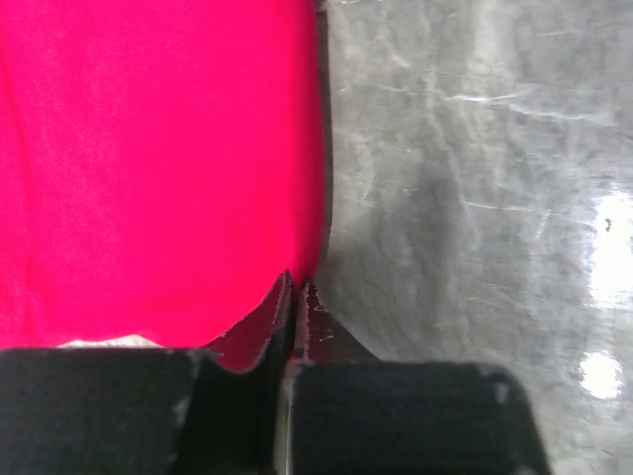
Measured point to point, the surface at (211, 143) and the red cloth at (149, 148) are 3 centimeters apart.
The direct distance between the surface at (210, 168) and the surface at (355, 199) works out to 6 centimeters.
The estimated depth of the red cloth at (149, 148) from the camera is 16 centimeters.
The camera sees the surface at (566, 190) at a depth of 11 centimeters.
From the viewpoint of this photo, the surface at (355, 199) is 14 centimeters away.
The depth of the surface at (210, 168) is 15 centimeters.
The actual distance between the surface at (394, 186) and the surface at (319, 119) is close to 4 centimeters.
